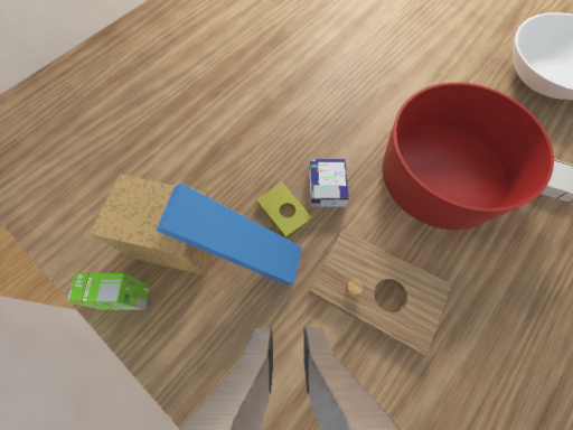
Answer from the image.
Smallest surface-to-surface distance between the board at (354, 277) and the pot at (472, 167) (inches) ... 2.6 inches
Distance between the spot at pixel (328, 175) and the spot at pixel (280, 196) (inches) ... 2.8 inches
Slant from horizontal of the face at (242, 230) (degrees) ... 44 degrees
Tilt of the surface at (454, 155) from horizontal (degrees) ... 0 degrees
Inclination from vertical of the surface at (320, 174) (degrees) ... 90 degrees
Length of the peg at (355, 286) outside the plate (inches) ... 0.9 inches
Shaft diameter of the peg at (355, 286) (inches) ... 0.7 inches
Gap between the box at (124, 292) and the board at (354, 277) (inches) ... 8.0 inches
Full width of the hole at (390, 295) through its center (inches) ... 1.6 inches
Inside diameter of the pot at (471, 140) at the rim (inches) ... 7.2 inches
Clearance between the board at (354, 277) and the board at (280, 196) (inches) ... 1.6 inches
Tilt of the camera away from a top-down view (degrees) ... 23 degrees
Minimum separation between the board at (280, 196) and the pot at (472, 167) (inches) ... 4.6 inches
